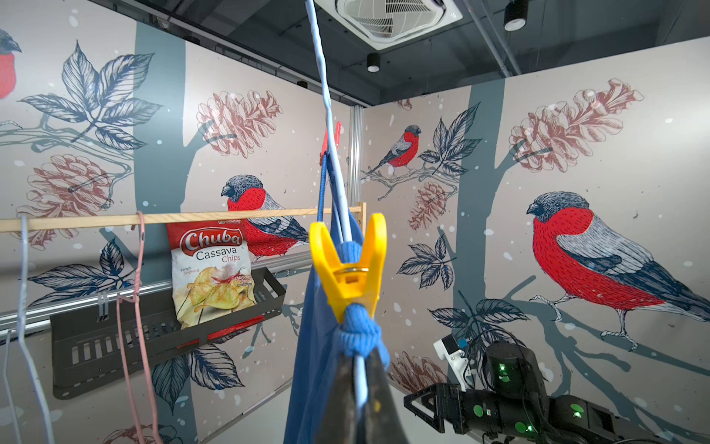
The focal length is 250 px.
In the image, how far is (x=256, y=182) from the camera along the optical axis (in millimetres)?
738

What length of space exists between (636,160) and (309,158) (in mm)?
824

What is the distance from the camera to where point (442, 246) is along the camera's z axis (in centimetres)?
80.0

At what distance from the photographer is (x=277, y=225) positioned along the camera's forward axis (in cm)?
80.7

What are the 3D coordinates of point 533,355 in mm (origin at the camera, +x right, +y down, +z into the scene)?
(285, 205, 394)

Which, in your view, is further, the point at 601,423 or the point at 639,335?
the point at 639,335

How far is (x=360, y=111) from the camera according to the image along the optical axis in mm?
972

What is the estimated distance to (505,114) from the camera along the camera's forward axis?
2.177ft

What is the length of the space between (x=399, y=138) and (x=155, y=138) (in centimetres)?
69.1

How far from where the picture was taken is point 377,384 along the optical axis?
0.227 ft

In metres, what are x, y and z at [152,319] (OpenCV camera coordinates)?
(-0.427, 0.204, 0.529)

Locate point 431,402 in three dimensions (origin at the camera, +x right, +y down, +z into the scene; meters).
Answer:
(0.145, 0.324, 0.464)

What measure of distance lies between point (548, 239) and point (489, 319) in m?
0.26

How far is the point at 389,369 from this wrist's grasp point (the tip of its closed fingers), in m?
1.02

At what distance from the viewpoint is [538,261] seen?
64.0cm

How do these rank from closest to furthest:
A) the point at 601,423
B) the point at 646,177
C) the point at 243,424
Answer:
the point at 601,423 < the point at 646,177 < the point at 243,424

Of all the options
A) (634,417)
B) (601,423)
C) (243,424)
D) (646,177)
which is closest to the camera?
(601,423)

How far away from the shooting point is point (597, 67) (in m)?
0.55

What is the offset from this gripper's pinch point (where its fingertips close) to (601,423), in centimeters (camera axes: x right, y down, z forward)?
(34.2, 21.6, 24.8)

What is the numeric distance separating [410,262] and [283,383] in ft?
1.99

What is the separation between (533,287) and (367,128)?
71.6cm

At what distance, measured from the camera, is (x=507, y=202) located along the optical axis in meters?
0.68

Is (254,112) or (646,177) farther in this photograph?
(254,112)

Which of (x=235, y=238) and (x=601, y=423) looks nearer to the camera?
(x=601, y=423)

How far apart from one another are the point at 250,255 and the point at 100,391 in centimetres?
40.2

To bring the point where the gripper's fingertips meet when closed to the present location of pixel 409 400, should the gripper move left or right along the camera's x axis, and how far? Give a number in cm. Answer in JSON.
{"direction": "right", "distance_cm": 10.3}

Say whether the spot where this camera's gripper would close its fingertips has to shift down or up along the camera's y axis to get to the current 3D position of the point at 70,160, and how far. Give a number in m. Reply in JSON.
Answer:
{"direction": "up", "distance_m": 0.149}
